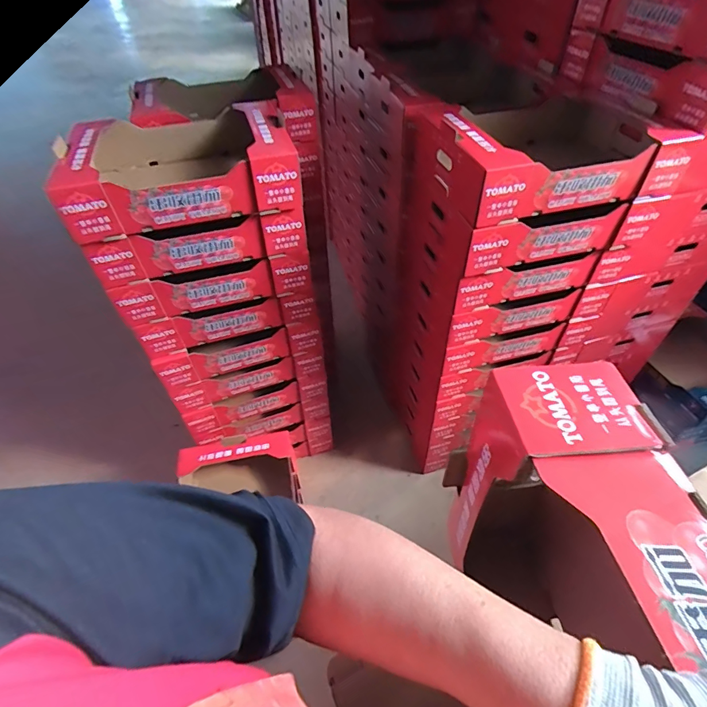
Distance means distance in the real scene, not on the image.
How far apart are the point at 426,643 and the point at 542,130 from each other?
102.7 centimetres

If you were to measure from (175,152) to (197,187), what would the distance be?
268 millimetres

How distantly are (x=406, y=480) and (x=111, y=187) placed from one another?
114.9 centimetres

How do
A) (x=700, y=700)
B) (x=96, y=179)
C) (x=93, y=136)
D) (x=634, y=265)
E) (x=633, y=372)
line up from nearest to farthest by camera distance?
(x=700, y=700)
(x=96, y=179)
(x=93, y=136)
(x=634, y=265)
(x=633, y=372)

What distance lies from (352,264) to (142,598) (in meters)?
1.84

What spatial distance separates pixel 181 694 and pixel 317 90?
223.7cm

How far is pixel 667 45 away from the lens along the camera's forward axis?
28.90 inches

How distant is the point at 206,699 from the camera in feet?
0.59

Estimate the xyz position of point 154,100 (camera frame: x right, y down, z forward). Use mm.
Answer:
(-484, -614, 1016)

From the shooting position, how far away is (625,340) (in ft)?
3.72

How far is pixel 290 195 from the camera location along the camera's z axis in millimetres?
770

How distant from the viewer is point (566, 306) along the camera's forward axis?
0.95 meters

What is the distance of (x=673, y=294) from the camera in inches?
40.82

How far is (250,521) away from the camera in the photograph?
23.7cm

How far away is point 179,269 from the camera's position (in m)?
0.81

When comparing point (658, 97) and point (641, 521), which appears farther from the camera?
point (658, 97)

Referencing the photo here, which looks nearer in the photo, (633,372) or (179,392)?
(179,392)

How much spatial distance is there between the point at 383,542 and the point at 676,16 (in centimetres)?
97.3

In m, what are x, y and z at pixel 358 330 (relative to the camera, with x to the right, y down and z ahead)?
(0.019, -0.093, 1.673)

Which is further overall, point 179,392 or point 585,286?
point 179,392

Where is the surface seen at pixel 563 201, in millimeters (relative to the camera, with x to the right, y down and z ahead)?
(364, -264, 726)

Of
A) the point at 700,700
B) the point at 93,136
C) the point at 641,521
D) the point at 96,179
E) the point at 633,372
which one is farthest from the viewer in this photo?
the point at 633,372

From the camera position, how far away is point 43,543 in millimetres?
166
